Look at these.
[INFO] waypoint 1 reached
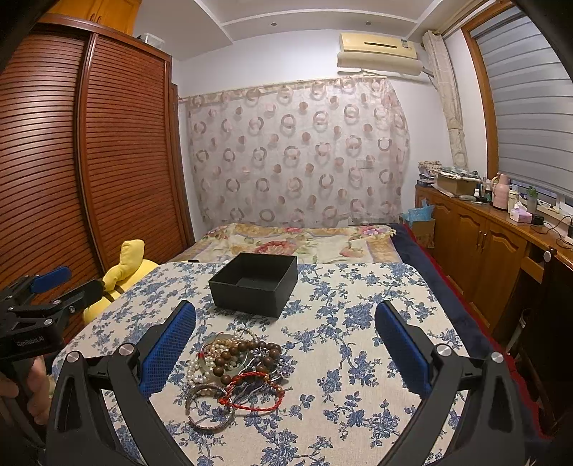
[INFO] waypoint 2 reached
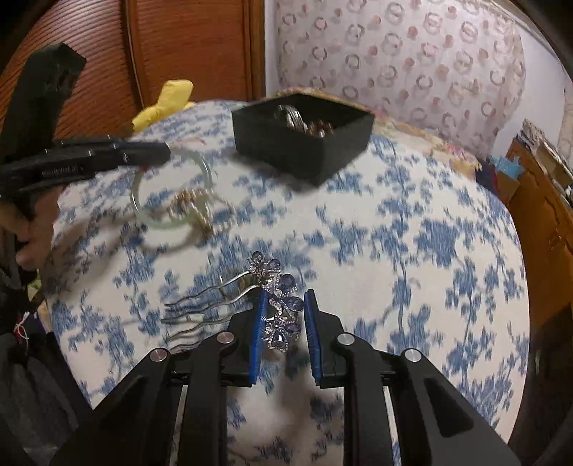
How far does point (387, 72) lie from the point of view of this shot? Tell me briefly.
The depth of point (387, 72) is 132.2 centimetres.
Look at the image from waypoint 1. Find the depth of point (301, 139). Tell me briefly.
Point (301, 139) is at a depth of 201.9 centimetres.
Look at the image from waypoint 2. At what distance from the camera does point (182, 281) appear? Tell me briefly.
The photo places point (182, 281) at a depth of 15.2 centimetres.
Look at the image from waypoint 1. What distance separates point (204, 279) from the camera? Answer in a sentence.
The estimated depth of point (204, 279) from the camera is 49.1 centimetres.
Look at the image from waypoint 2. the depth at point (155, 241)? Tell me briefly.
Measured from the camera, point (155, 241) is 17.5 centimetres away.
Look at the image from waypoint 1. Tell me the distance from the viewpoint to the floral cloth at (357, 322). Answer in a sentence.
The floral cloth at (357, 322) lies at roughly 32.0 centimetres from the camera.
